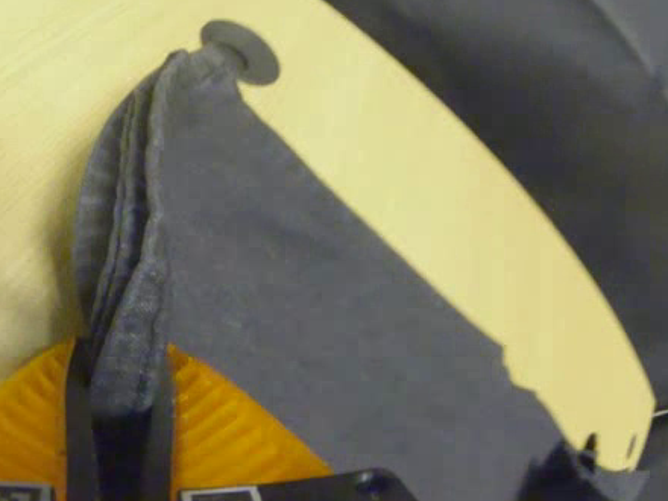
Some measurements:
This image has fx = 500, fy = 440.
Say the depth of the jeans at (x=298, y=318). 0.247 meters
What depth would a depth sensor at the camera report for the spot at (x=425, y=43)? 0.618 meters
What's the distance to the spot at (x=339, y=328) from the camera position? 0.263 meters
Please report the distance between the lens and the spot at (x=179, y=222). 0.215 meters
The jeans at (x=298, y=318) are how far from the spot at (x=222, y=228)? 0.065 meters
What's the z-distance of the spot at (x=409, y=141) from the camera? 0.401 meters
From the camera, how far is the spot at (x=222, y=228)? 0.231 meters
